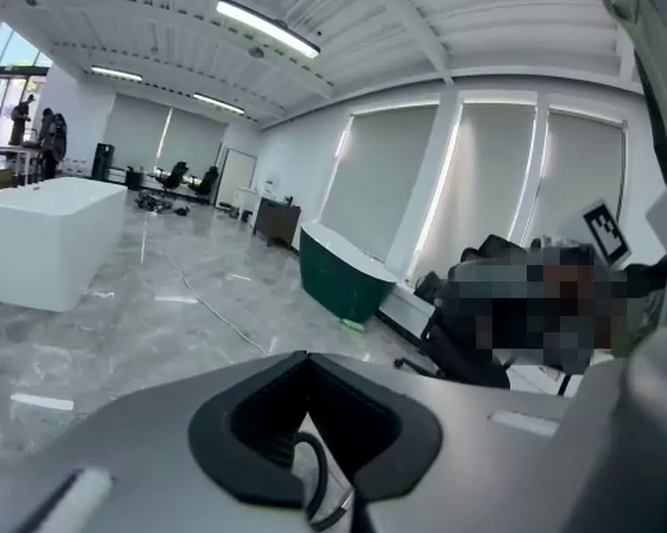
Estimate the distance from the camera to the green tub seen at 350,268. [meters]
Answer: 1.8 metres.
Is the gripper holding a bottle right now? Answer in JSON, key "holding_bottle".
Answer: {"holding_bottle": false}
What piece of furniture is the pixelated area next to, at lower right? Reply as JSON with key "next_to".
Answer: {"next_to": "black office chair"}
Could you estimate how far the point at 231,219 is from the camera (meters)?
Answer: 4.6 metres.
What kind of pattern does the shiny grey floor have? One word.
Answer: marbled
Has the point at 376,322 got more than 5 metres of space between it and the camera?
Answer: No.
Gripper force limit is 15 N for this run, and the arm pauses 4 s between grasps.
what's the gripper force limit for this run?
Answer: 15 N
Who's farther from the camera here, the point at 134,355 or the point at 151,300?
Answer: The point at 151,300.
